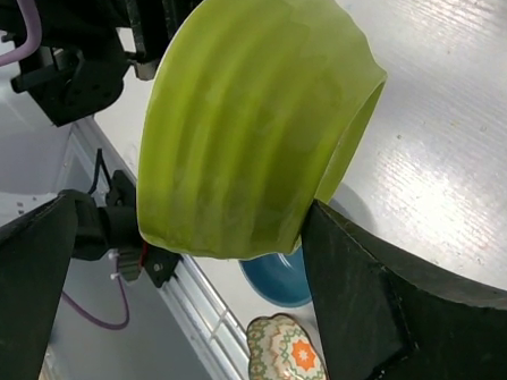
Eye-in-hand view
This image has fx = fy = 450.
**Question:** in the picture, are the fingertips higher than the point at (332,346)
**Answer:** Yes.

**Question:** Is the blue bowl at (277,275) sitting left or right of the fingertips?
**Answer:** Right.

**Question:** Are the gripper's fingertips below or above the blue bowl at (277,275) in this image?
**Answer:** Above.

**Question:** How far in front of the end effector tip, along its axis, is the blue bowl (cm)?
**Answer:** ~11.0cm.

